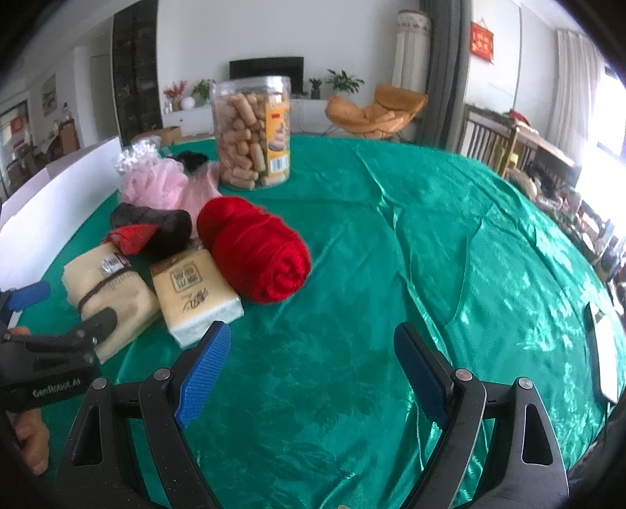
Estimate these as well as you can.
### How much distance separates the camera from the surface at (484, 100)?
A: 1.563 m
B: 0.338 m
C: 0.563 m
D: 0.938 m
A

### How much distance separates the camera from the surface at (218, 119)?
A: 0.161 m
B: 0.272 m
B

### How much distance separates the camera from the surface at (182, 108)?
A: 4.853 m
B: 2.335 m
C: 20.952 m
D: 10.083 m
B

